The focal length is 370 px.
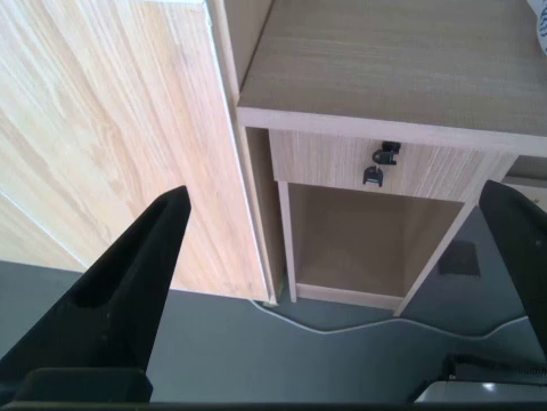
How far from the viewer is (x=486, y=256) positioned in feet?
3.64

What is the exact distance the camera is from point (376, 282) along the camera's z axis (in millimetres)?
940

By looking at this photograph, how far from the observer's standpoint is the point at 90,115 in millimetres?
497

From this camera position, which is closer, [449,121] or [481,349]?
[449,121]

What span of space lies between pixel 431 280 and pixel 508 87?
0.76m

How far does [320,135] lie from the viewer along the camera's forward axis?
1.509 feet

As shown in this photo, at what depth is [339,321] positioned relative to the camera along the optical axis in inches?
40.44

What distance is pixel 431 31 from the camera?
49.5cm

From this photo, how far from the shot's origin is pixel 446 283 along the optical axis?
106.8cm

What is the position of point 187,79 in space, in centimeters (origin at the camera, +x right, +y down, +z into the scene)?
(-9.0, -13.3, 41.7)

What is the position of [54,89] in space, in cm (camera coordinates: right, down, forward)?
(-25.5, -13.5, 47.1)

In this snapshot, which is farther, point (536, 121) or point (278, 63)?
point (278, 63)

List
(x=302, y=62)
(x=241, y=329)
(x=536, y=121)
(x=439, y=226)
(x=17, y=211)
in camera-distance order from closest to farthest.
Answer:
(x=536, y=121)
(x=302, y=62)
(x=439, y=226)
(x=17, y=211)
(x=241, y=329)

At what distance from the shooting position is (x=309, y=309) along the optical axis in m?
1.05

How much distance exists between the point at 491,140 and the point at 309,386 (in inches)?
30.00

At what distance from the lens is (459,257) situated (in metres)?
1.11

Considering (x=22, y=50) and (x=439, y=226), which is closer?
(x=22, y=50)

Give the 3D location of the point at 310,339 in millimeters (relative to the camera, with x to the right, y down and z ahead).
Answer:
(100, 352, 1006)

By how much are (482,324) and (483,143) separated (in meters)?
0.79

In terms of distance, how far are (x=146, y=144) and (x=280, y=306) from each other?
2.214ft

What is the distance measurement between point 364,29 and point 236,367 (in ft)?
2.71

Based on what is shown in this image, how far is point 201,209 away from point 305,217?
436mm

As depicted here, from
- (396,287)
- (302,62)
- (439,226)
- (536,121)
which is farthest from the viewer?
(396,287)
